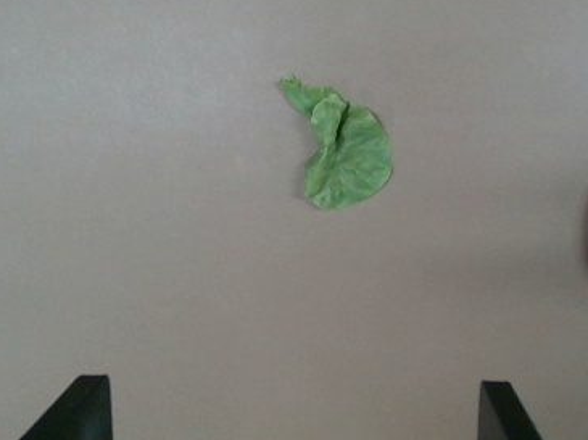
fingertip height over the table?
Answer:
I'd estimate 478mm.
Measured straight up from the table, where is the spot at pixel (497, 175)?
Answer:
Its height is 0mm.
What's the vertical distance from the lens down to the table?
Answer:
The camera is at 635mm.
